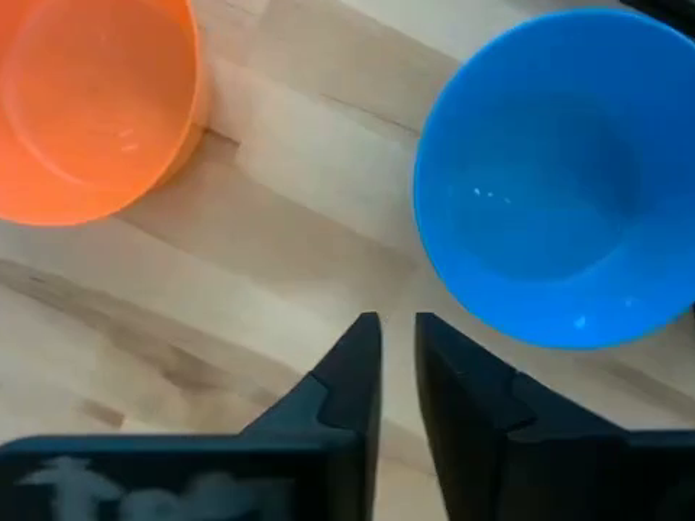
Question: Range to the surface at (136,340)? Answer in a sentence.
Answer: The estimated depth of the surface at (136,340) from the camera is 0.23 m.

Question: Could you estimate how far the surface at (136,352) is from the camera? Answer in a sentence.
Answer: Relative to the camera, the surface at (136,352) sits at a depth of 0.23 m.

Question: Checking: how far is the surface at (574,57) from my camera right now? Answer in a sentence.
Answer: Looking through the camera, the surface at (574,57) is about 0.17 m away.

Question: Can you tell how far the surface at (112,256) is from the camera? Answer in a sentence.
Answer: The range from the camera to the surface at (112,256) is 0.23 m.

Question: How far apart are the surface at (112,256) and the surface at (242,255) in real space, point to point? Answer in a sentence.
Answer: The distance separating the surface at (112,256) and the surface at (242,255) is roughly 0.06 m.

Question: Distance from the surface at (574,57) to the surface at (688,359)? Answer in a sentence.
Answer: The straight-line distance between the surface at (688,359) and the surface at (574,57) is 0.15 m.

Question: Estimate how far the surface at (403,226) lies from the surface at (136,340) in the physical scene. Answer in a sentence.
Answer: The surface at (136,340) and the surface at (403,226) sit about 0.14 m from each other.

